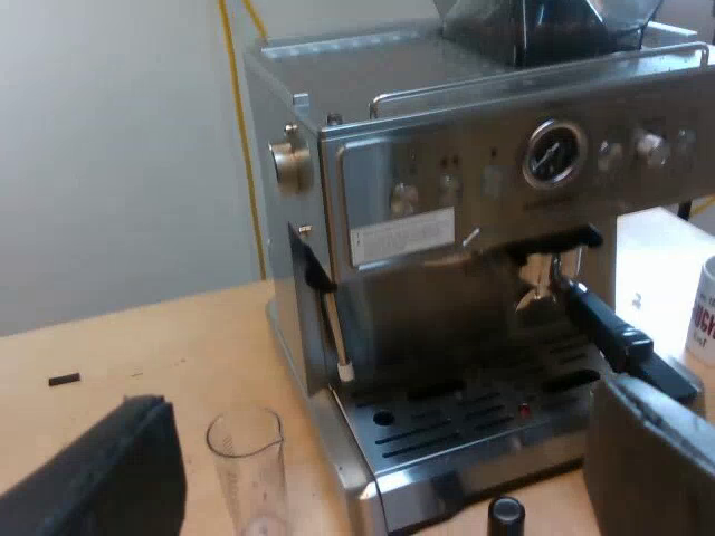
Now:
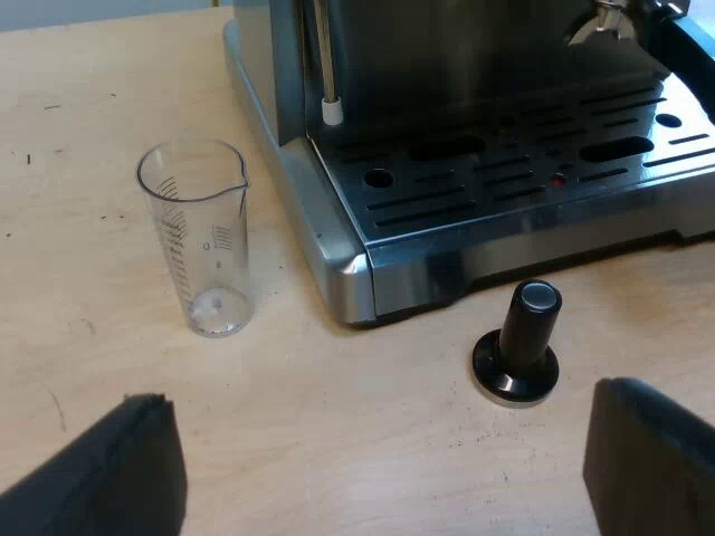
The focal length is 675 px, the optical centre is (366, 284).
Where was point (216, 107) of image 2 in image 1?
[261, 364]
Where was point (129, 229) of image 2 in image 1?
[195, 471]
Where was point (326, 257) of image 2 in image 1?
[346, 486]
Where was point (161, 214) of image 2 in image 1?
[222, 466]
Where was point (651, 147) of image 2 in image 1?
[598, 377]
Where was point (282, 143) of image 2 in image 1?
[310, 394]
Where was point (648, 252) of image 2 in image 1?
hidden
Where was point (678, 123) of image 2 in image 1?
hidden
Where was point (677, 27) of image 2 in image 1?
[582, 302]
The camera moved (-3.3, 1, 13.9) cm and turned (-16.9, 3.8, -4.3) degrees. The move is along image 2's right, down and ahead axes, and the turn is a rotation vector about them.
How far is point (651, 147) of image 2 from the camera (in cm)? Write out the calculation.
Match in image 1: (598, 377)
Lens distortion: small
With the camera's turn undone = (598, 377) rotated by (16.9, -3.8, 4.3) degrees = (549, 192)
Shift in x = 549 − 651 = -102 px
Pixels from centre = 549 − 366 = 183 px
Depth = (focal length × move right − pixels from centre × move ahead) ÷ shift = (675 × (-3.3) − 183 × 13.9) ÷ (-102) = (-2227.5 − 2543.7) ÷ (-102) = -4771.2 ÷ (-102) = 46.8 cm
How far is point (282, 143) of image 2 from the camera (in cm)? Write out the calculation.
Match in image 1: (310, 394)
Lens distortion: small
With the camera's turn undone = (310, 394) rotated by (16.9, -3.8, 4.3) degrees = (264, 187)
Shift in y = 187 − 143 = 44 px
Pixels from centre = 187 − 284 = -97 px
Depth = (focal length × move down − pixels from centre × move ahead) ÷ shift = (675 × 1 − (-97) × 13.9) ÷ 44 = (675 − (-1348.3)) ÷ 44 = 2023.3 ÷ 44 = 46.0 cm
